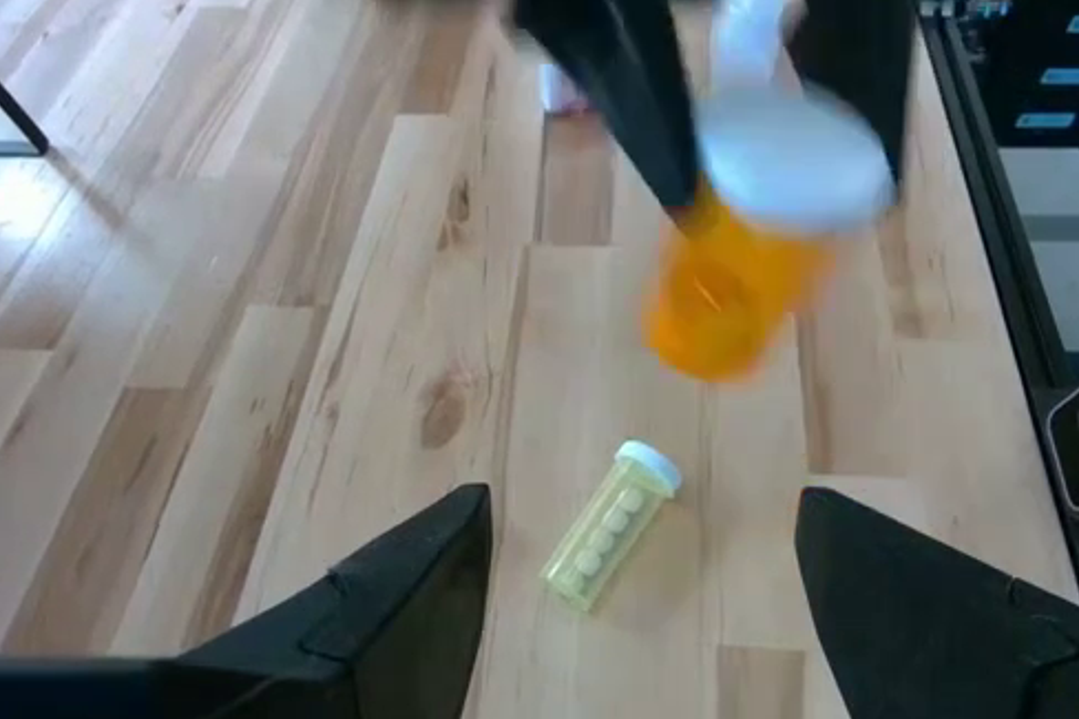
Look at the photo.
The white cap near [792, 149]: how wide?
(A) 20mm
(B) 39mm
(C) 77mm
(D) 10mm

(B) 39mm

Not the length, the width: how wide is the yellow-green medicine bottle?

23mm

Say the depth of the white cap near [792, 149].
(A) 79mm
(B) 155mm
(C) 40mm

(B) 155mm

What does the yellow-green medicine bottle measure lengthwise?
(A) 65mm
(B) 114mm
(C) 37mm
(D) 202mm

(A) 65mm

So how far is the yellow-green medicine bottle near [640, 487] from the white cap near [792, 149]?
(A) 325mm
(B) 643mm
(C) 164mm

(C) 164mm

